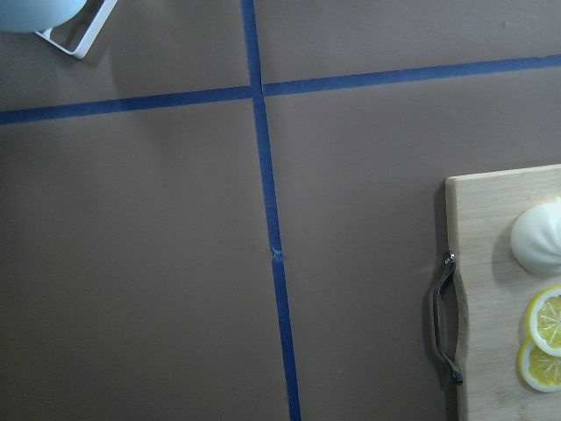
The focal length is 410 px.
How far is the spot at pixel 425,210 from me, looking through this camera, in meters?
0.341 m

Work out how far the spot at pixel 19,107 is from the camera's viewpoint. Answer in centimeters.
31.3 cm

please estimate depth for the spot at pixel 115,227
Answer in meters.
0.328 m

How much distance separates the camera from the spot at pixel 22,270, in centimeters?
32.7 cm

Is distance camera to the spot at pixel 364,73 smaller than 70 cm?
Yes

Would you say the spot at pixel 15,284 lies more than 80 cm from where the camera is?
No

